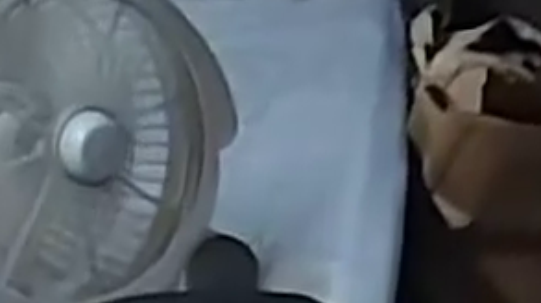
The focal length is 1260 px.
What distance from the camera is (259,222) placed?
0.962m

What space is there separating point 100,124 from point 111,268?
12.6cm

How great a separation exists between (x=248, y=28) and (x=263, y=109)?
0.832ft

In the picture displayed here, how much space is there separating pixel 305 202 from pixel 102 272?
0.843 feet

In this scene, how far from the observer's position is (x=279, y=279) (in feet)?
2.624

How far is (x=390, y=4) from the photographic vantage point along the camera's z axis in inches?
55.47

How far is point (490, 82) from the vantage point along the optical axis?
1.161 metres

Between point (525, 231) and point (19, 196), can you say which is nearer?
point (19, 196)

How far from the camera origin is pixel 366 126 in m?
1.080

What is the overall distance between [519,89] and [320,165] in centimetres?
23.5

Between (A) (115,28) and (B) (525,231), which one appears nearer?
(A) (115,28)

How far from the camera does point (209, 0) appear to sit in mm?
1449

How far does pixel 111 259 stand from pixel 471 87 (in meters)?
0.485

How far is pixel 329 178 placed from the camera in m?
1.025

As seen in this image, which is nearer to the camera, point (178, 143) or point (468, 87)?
point (178, 143)

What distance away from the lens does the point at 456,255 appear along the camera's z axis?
1002 mm

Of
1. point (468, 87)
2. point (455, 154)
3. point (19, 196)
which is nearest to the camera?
point (19, 196)

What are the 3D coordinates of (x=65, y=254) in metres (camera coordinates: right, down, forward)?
(-0.124, 0.062, 0.767)

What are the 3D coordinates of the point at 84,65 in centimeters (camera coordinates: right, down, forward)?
(-11.3, -5.2, 77.0)

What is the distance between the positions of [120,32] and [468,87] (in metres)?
0.478

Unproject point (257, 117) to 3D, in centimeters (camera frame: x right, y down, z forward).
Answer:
(-1.1, -2.8, 105.2)

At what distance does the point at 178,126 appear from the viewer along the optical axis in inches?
29.50

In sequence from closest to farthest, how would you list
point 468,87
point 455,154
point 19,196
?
point 19,196 < point 455,154 < point 468,87
